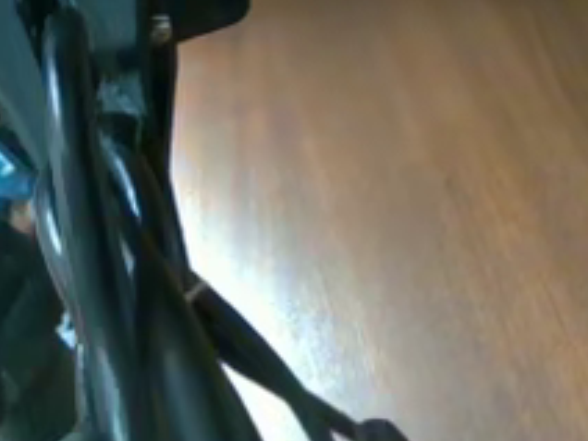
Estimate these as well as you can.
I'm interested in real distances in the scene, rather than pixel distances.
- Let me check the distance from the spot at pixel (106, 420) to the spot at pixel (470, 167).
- approx. 54.3 centimeters
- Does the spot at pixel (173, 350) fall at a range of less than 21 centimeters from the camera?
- yes
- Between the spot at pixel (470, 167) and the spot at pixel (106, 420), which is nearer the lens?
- the spot at pixel (106, 420)
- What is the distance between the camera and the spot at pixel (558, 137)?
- approx. 60.1 centimeters
